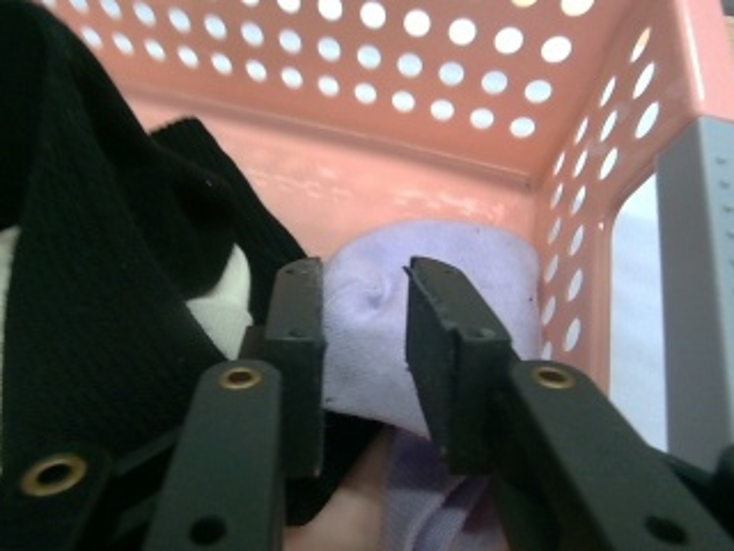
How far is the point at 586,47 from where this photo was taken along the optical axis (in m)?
0.160

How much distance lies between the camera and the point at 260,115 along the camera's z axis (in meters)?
0.211

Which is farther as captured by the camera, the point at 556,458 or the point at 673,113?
the point at 673,113

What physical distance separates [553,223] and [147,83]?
0.582 feet

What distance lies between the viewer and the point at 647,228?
197 millimetres

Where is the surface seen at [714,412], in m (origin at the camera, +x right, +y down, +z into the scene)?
(0.052, 0.021, 0.079)

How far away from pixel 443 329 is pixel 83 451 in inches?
2.12

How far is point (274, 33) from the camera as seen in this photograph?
180 mm

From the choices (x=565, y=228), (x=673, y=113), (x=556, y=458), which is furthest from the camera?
(x=565, y=228)

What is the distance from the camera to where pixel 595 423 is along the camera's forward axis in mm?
63

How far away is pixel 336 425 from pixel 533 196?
0.118m

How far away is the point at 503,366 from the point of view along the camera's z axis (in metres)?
0.078

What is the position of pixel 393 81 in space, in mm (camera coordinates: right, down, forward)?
(9, -71, 185)

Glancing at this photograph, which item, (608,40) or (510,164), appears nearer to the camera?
(608,40)

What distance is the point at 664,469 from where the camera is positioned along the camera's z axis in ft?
0.185

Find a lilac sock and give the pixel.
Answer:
(363,315)

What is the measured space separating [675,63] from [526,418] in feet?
0.329

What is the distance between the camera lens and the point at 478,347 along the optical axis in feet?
0.252
